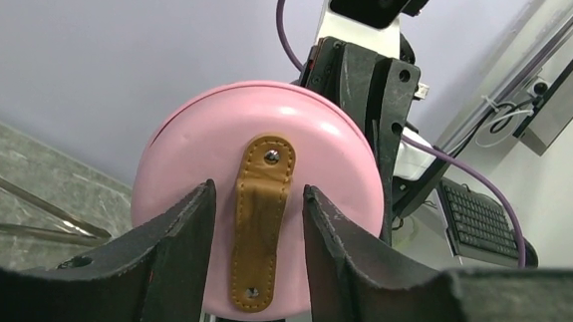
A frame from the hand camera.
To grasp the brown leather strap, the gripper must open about 1.8 cm.
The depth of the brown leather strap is 14.9 cm.
